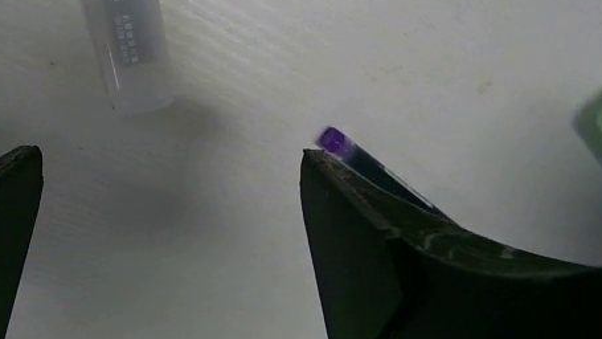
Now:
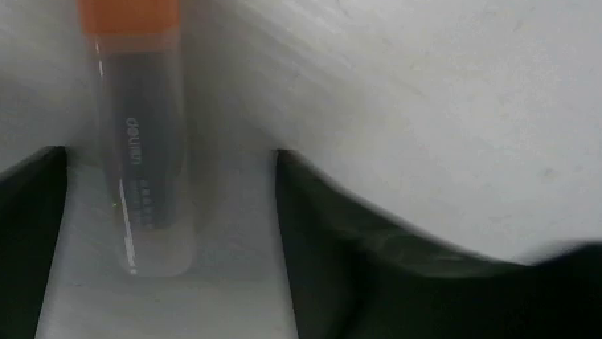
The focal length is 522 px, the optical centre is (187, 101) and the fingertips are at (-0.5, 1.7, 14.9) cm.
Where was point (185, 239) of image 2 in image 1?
[168, 76]
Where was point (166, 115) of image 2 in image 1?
out of view
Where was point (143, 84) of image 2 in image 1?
out of view
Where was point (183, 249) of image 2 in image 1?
[166, 83]
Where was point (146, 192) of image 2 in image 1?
[129, 27]
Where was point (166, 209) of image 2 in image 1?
[148, 47]
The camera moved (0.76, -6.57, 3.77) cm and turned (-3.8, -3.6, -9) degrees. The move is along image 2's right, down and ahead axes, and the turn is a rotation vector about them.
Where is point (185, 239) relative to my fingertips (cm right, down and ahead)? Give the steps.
Match in image 1: (168, 76)
Lens distortion: small
Corrected for the turn = (168, 76) rotated by (3.8, 3.6, 9) degrees = (208, 41)
Parallax in y = 41 - 239 = -198 px
Pixels from centre = 41 - 101 = -60 px
Depth = (focal length · move down - pixels from centre · move ahead) / parallax = (522 · (-6.57) - (-60) · 3.77) / (-198) = (-3429.54 - (-226.2)) / (-198) = -3203.34 / (-198) = 16.2 cm
Right of the camera = (x - centre x) · depth / focal length = (185 - 187) · 16.2 / 522 = -0.1 cm
Down from the camera = (y - centre y) · depth / focal length = (239 - 101) · 16.2 / 522 = 4.3 cm
From the fingertips = (right, down, depth) - fingertips = (-0.1, 4.3, 16.2) - (-0.5, 1.7, 14.9) = (0.4, 2.6, 1.3) cm
If I closed now, would that point be between the fingertips? no
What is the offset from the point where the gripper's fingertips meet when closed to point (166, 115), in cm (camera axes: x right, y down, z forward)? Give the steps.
Match in image 1: out of view, so can't triangulate
Depth ≈ 13.6 cm
Right of the camera = (x - centre x) · depth / focal length = (166 - 187) · 13.6 / 522 = -0.5 cm
Down from the camera = (y - centre y) · depth / focal length = (115 - 101) · 13.6 / 522 = 0.4 cm
From the fingertips = (right, down, depth) - fingertips = (-0.5, 0.4, 13.6) - (-0.5, 1.7, 14.9) = (0.0, -1.3, -1.3) cm
If I closed now, would that point be between the fingertips? no
